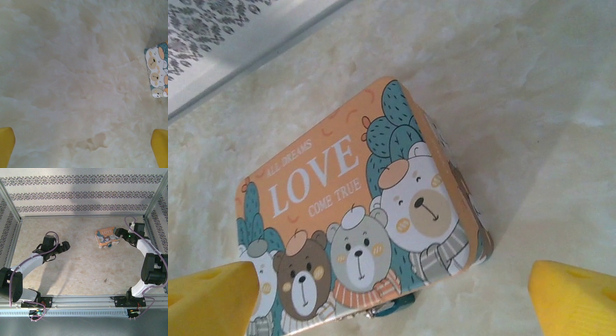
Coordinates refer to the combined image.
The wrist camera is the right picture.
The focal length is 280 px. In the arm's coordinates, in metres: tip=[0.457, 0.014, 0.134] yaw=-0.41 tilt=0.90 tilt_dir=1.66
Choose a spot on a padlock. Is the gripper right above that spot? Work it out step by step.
Padlock: at (357, 210)
Spot straight below the gripper: (445, 269)
Gap right in the image: about -0.054 m
Gap up in the image: about 0.033 m
Image right, in the arm's axes = (cos(yaw), sin(yaw)) = (cos(-0.41), sin(-0.41)) = (0.917, -0.399)
Image up, in the arm's axes = (-sin(yaw), cos(yaw)) = (0.399, 0.917)
Move = gap right * image right + gap up * image up = -0.054 * (0.917, -0.399) + 0.033 * (0.399, 0.917) = (-0.036, 0.052) m
Goal = tip + move = (0.457, 0.014) + (-0.036, 0.052) = (0.421, 0.066) m
Length of the move = sqrt((-0.036)^2 + 0.052^2) = 0.063 m
Lined up (within 0.02 m)? 0.063 >= 0.02, so no
